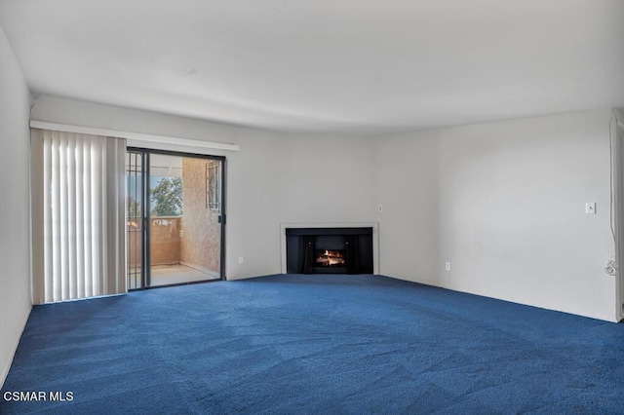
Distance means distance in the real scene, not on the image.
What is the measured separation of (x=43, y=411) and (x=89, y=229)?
290 centimetres

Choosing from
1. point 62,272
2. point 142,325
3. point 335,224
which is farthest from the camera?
point 335,224

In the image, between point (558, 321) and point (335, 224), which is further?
point (335, 224)

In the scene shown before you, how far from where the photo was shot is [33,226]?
4285 mm

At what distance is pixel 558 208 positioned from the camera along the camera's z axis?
179 inches

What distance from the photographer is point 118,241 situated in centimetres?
491

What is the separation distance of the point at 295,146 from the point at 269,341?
3960mm

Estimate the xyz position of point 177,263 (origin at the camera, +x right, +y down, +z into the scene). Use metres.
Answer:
(-2.15, 0.90, 6.04)

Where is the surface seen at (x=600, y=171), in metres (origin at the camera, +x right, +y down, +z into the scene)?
(3.24, -0.40, 4.25)

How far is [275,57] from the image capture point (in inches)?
119

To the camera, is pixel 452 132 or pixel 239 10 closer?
pixel 239 10

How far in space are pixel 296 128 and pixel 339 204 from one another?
1.55m

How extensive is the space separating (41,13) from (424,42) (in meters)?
2.56

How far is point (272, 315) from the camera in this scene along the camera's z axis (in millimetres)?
4168

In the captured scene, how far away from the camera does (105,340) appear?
3.38 metres

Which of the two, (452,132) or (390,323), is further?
(452,132)

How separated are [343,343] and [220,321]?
1365 millimetres

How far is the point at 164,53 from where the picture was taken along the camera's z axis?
9.78 feet

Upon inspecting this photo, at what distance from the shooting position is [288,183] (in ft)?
21.6

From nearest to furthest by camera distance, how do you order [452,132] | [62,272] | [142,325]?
[142,325] < [62,272] < [452,132]

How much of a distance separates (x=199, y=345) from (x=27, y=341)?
59.5 inches

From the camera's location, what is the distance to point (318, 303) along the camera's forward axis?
4.68m

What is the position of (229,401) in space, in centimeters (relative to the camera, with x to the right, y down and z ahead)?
(-52, 122, 236)
